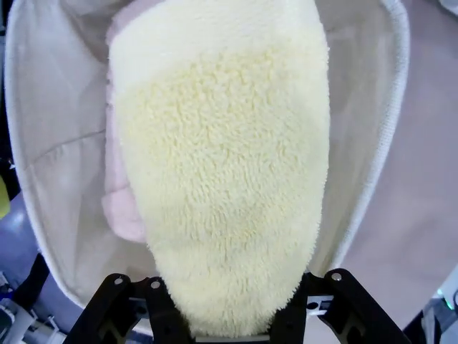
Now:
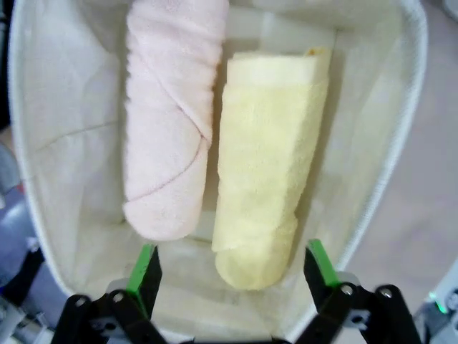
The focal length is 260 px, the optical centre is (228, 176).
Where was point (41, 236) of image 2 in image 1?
[41, 243]
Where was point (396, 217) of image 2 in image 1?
[396, 218]
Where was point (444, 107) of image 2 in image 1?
[442, 104]
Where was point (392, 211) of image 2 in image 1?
[392, 213]
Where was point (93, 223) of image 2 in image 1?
[93, 228]
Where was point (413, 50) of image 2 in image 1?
[396, 48]
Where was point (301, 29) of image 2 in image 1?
hidden
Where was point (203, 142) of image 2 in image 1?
moved
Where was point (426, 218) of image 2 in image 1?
[428, 219]
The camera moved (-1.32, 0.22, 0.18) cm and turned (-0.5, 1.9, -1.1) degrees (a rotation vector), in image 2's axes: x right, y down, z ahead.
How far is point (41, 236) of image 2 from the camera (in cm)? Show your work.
Same point in image 1: (41, 243)
Lens distortion: too large to triangulate
Estimated depth ≈ 16.2 cm
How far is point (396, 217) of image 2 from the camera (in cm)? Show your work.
Same point in image 1: (396, 218)
Lens distortion: too large to triangulate
Estimated depth ≈ 27.6 cm
